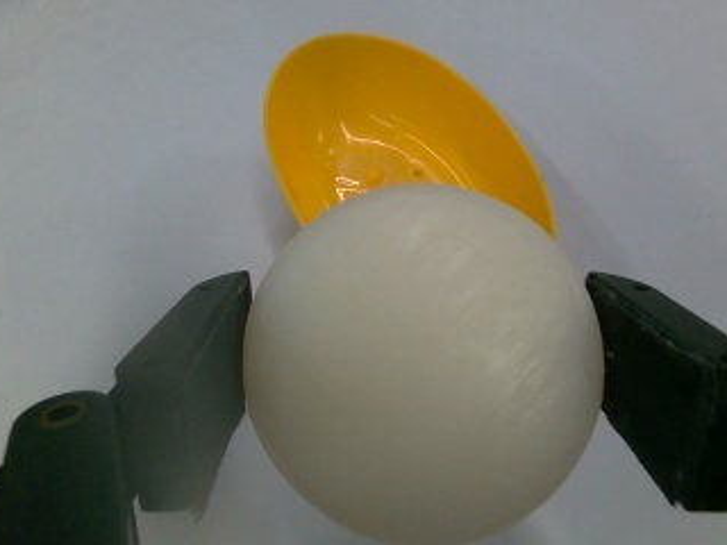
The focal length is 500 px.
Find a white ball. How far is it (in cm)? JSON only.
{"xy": [423, 341], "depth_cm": 7.4}
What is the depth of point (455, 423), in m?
0.072
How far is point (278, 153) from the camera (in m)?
0.170
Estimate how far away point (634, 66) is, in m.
0.236
